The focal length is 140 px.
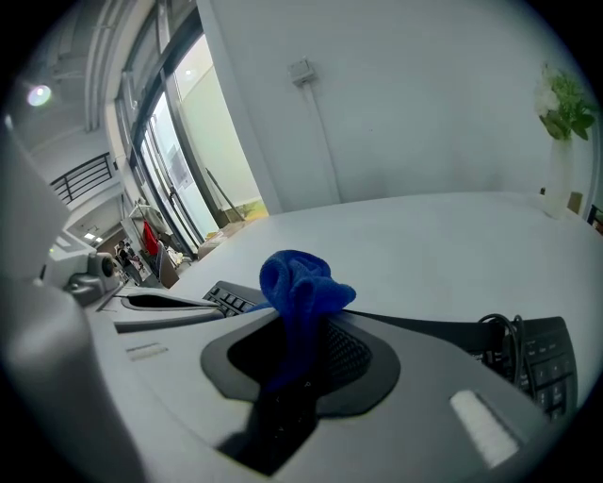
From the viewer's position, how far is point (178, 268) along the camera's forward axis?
219.9 cm

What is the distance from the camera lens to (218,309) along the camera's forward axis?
4.17 inches

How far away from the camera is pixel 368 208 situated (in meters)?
0.371

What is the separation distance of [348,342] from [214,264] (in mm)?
396

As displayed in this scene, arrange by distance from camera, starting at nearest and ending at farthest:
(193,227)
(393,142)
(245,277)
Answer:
(245,277) < (393,142) < (193,227)

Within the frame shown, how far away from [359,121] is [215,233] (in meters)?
1.035

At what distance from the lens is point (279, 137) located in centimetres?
50.8

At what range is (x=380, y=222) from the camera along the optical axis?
0.939ft

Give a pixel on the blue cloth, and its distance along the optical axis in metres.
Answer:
(297, 283), 0.094 metres

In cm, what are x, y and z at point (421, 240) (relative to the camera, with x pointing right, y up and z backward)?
(19.3, -0.5, -19.6)

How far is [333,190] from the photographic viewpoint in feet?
1.848

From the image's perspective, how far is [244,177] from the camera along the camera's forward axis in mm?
1082

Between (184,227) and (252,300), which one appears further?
(184,227)

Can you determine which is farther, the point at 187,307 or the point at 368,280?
the point at 368,280

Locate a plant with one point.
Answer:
[565, 104]

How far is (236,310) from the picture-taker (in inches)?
6.23

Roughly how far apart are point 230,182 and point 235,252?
104.7 cm

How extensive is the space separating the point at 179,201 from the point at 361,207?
219.2 centimetres

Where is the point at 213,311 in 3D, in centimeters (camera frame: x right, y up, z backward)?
(-7.7, -6.3, -10.1)
